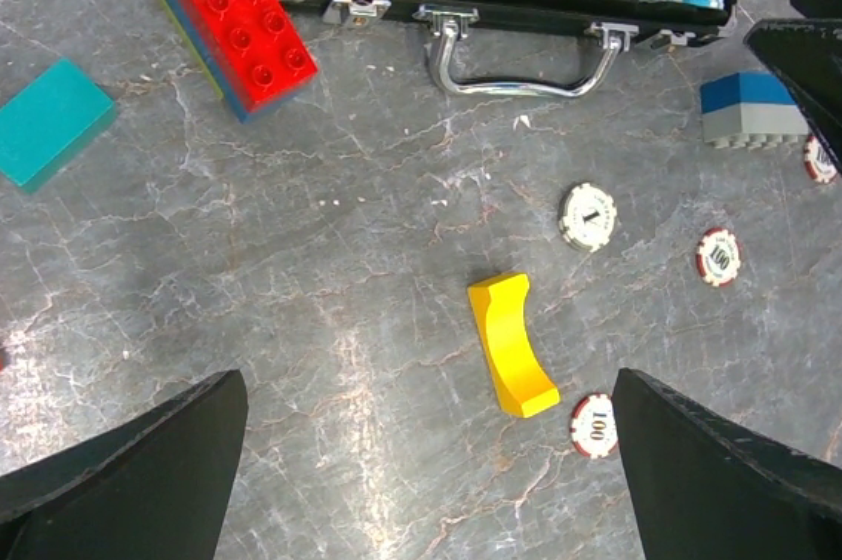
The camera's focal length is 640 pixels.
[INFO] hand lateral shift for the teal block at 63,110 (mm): left by 146
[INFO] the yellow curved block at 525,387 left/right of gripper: right
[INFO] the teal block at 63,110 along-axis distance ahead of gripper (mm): 141
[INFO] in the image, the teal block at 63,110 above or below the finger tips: above
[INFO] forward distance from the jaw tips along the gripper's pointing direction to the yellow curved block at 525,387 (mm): 110
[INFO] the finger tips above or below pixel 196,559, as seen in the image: above
